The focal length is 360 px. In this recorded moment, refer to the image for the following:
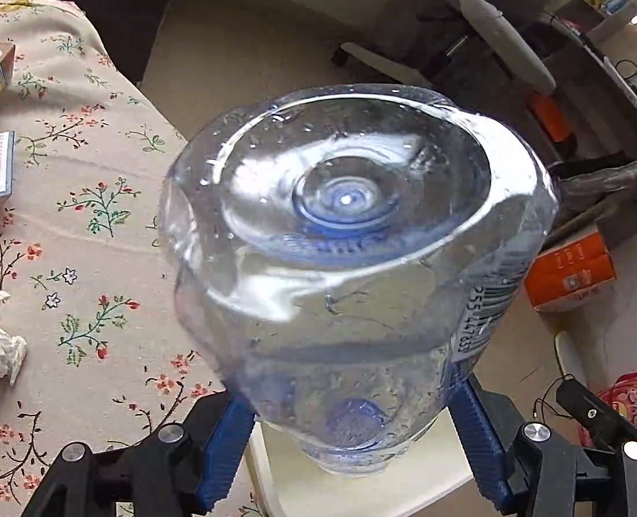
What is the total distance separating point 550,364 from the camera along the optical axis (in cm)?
95.1

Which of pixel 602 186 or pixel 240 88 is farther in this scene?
pixel 602 186

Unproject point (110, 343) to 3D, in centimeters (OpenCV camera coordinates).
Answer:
(-11.5, 4.4, 16.7)

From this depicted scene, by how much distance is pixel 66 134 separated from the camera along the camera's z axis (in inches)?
8.04

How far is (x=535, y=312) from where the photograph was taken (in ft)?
3.459

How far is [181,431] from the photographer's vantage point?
0.243ft

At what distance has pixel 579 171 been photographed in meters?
0.935

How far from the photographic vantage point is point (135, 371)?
0.551 ft

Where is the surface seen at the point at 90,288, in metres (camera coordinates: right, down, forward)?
(-0.131, 0.015, 0.174)

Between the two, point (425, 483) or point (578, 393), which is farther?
point (425, 483)

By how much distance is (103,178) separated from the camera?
0.681ft

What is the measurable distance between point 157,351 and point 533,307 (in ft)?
3.963

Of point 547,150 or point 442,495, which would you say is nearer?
point 442,495

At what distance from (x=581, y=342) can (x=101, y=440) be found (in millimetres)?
1540

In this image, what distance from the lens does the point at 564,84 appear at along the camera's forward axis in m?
1.143

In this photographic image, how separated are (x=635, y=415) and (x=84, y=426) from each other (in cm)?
134.8

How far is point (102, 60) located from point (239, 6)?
0.961 meters
